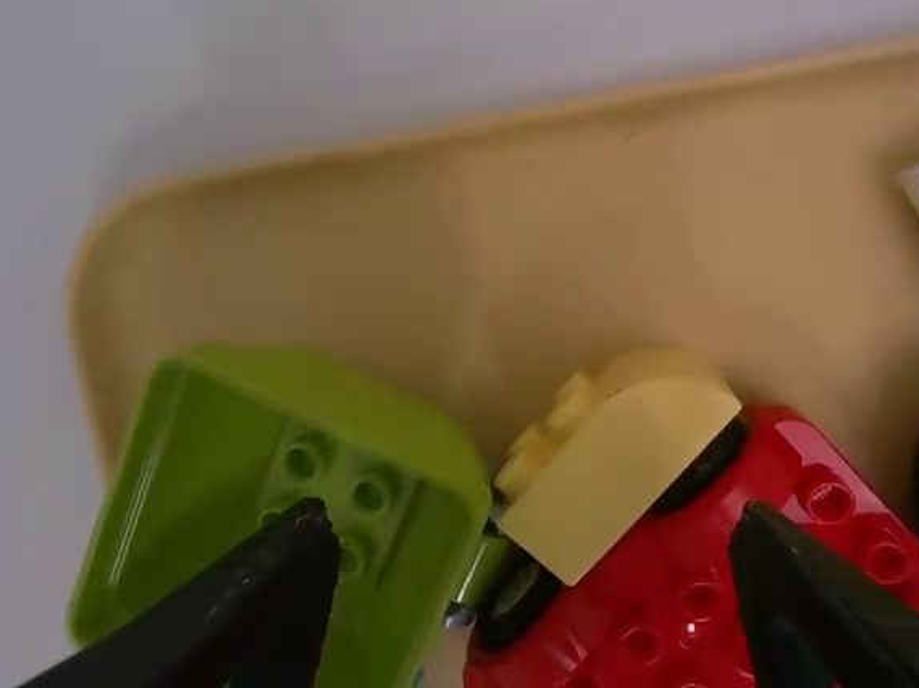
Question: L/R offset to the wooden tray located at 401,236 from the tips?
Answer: 3.0 centimetres left

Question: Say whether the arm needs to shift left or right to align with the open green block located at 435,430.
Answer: Left

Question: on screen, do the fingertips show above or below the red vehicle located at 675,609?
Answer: Above

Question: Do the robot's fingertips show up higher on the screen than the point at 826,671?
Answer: Yes

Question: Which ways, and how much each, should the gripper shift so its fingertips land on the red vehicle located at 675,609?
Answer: 2.9 centimetres right, 3.5 centimetres down, 1.4 centimetres forward

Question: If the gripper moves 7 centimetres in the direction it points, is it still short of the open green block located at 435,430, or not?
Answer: No

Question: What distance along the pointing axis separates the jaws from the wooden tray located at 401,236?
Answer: 6.9 centimetres

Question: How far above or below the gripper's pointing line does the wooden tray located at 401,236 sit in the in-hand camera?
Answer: 2.3 centimetres up

